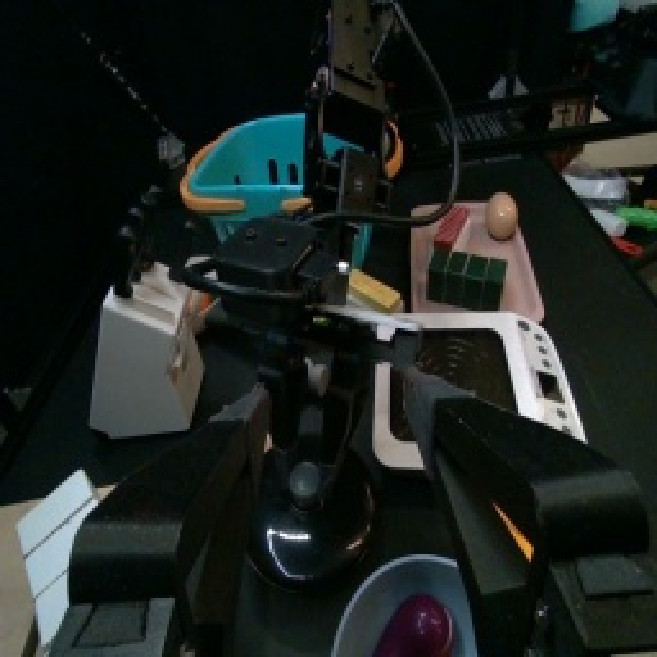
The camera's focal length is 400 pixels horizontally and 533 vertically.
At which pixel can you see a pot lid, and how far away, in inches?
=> <309, 514>, 13 in
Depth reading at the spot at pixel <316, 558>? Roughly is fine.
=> As far as I can tell, the spot at pixel <316, 558> is 12 in from the camera.
